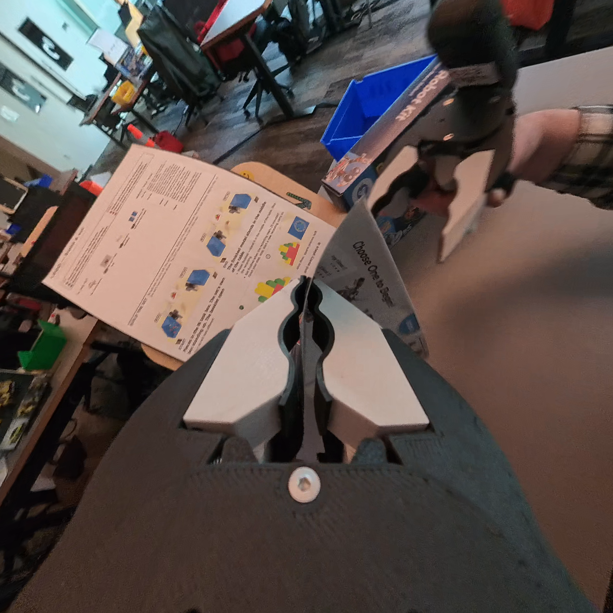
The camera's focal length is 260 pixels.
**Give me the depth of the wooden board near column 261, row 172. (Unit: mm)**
407 mm or so.

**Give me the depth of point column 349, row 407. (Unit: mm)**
67 mm or so.

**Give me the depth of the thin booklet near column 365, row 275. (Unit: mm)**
144 mm or so.

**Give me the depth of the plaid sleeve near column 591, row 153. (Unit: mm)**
255 mm or so.

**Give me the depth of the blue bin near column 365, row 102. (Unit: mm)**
731 mm or so.

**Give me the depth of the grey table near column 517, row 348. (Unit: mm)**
399 mm or so.

